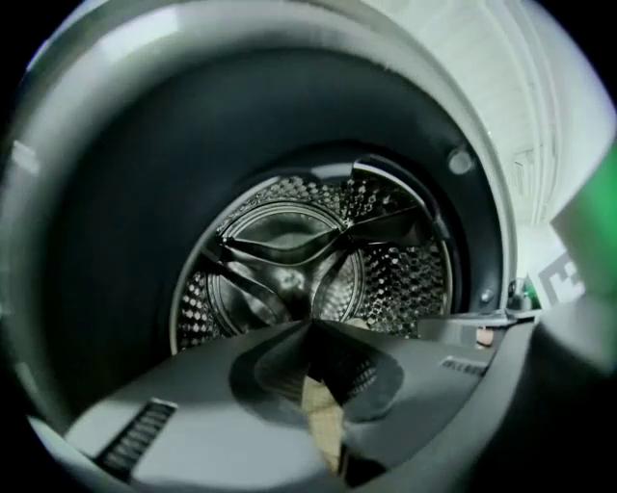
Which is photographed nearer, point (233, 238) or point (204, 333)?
point (204, 333)

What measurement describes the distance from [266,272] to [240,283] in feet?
0.28

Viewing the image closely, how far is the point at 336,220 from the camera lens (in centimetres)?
49.3

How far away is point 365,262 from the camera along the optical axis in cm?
50.2

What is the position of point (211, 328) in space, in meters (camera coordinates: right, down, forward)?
(-0.269, 0.221, 0.333)

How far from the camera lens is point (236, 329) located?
0.39 metres

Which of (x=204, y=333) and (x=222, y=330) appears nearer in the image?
(x=204, y=333)

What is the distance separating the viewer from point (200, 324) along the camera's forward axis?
286 mm

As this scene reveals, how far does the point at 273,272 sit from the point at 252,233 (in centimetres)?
13.5

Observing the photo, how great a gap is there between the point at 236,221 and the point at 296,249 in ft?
0.66

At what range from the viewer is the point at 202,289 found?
349 millimetres

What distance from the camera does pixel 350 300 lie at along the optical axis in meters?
0.52

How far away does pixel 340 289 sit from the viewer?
0.51 metres

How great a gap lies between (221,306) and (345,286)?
1.373ft

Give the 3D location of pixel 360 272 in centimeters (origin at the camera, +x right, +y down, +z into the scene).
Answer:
(19.1, 8.5, 51.5)

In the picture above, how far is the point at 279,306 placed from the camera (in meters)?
0.42

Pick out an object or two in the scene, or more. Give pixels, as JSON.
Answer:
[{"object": "tan cloth", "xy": [323, 422]}, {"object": "steel drum", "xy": [288, 270]}]
